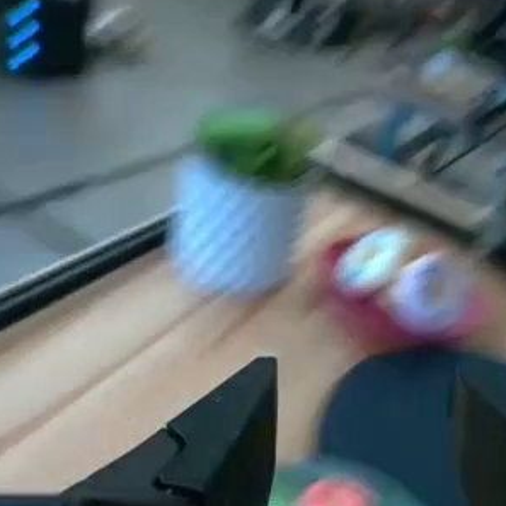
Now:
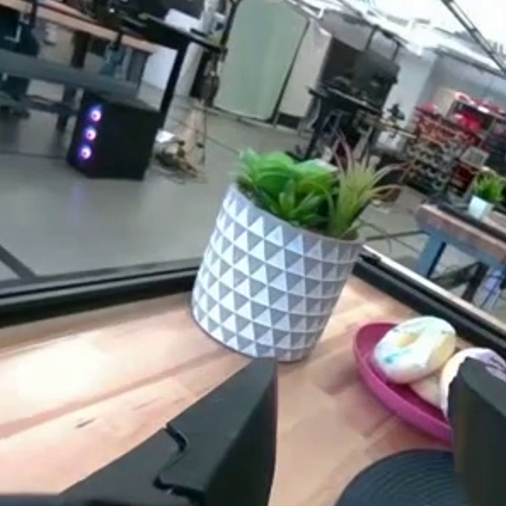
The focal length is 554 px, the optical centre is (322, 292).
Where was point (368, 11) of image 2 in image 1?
out of view
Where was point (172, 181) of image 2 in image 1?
[119, 69]
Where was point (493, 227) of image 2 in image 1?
[456, 84]
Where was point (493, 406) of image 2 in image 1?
on the gripper
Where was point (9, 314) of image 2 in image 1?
[26, 306]
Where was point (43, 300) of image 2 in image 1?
[50, 287]
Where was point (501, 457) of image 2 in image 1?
on the gripper
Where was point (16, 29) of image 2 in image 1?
out of view
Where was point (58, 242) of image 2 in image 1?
[20, 159]
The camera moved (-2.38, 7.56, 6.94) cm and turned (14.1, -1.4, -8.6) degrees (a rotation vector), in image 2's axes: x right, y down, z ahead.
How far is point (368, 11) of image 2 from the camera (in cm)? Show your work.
In image 1: out of view, so can't triangulate
Estimated depth ~ 598.7 cm
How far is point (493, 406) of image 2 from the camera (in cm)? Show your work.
In image 1: it moves with the camera, so can't triangulate
Estimated depth ~ 8.2 cm
